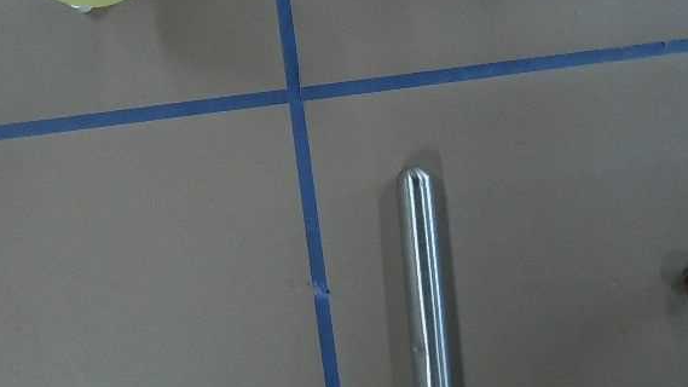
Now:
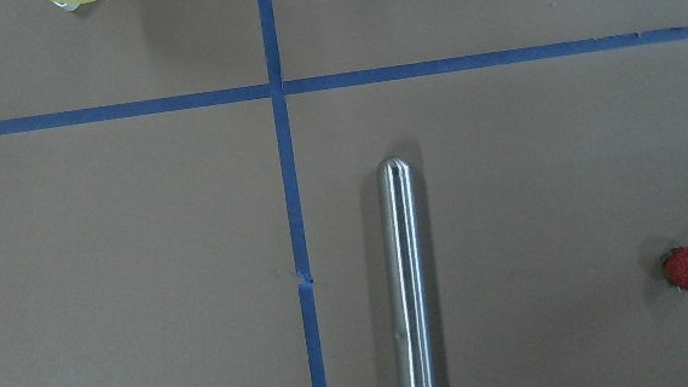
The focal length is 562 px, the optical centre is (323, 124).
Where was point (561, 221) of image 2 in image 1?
[583, 234]
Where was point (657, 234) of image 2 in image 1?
[680, 247]
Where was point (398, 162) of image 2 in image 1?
[418, 172]
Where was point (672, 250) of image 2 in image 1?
out of view
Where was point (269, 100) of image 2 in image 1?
[286, 107]
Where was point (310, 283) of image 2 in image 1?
[326, 294]
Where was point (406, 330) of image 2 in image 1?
[425, 344]
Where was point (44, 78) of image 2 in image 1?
[56, 80]
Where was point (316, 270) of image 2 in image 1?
[332, 280]
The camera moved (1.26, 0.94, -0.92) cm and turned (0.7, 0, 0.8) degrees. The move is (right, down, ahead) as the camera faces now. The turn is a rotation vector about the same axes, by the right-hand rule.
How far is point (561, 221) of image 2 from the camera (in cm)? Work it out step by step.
Same point in image 1: (583, 234)
Lens distortion: small
Corrected for the turn = (583, 234) rotated by (-0.7, 0, -0.8) degrees = (585, 237)
Shift in x = 585 - 561 = 24 px
Pixels from centre = 585 - 323 = 262 px
Depth = (focal length * move right - pixels from centre * move ahead) / shift = (562 * 1.26 - 262 * (-0.92)) / 24 = (708.12 - (-241.04)) / 24 = 949.16 / 24 = 39.5 cm
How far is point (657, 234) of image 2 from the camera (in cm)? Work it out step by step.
Same point in image 1: (680, 247)
Lens distortion: small
Corrected for the turn = (680, 247) rotated by (-0.7, 0, -0.8) degrees = (683, 249)
Shift in x = 683 - 657 = 26 px
Pixels from centre = 683 - 323 = 360 px
Depth = (focal length * move right - pixels from centre * move ahead) / shift = (562 * 1.26 - 360 * (-0.92)) / 26 = (708.12 - (-331.2)) / 26 = 1039.32 / 26 = 40.0 cm
